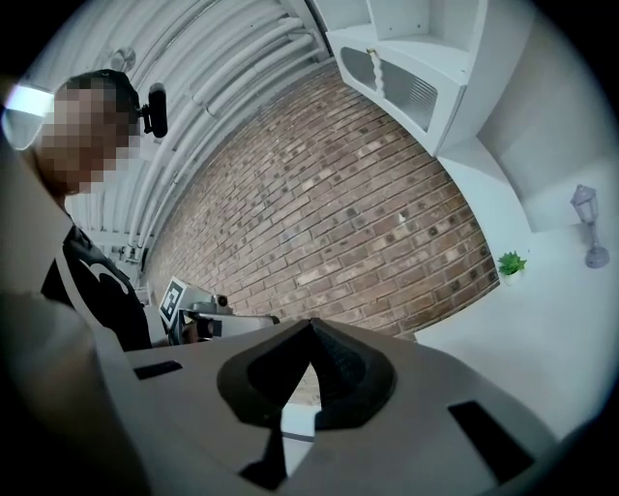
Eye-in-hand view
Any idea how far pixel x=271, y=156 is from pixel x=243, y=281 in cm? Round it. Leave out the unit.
79

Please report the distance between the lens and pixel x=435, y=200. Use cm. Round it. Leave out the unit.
48

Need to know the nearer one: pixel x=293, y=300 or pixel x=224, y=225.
pixel x=293, y=300

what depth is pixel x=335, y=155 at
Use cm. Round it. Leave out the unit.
66

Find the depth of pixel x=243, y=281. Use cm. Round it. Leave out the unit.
83

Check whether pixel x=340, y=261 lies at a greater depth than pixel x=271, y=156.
no

